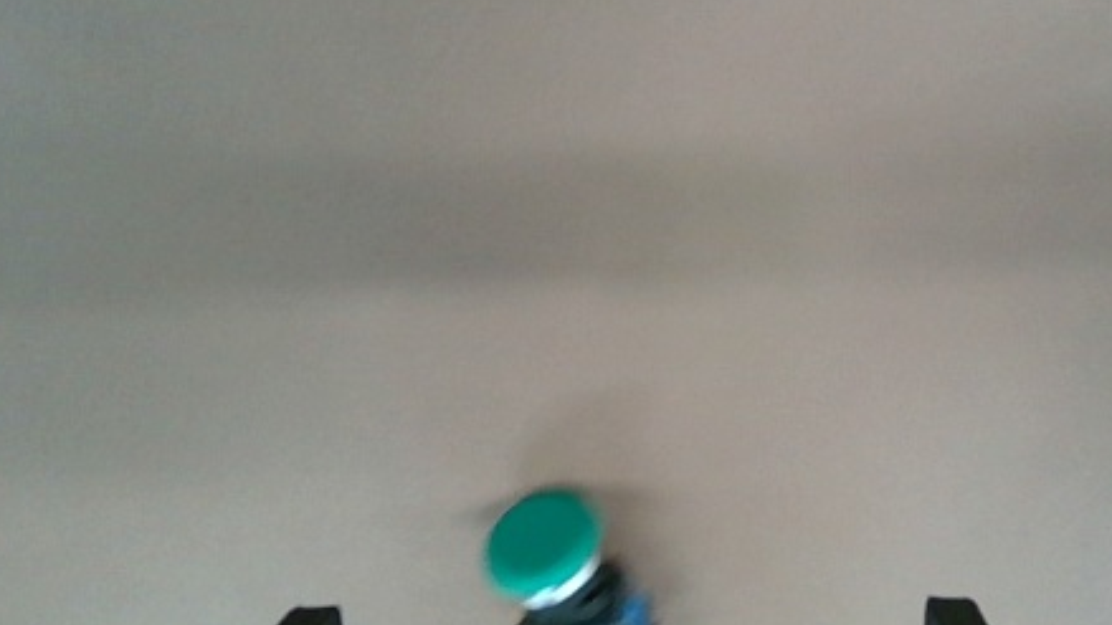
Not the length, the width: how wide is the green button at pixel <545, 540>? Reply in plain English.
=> The green button at pixel <545, 540> measures 3.8 centimetres across.
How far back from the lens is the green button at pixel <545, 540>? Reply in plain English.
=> The depth at the green button at pixel <545, 540> is 31.3 centimetres.
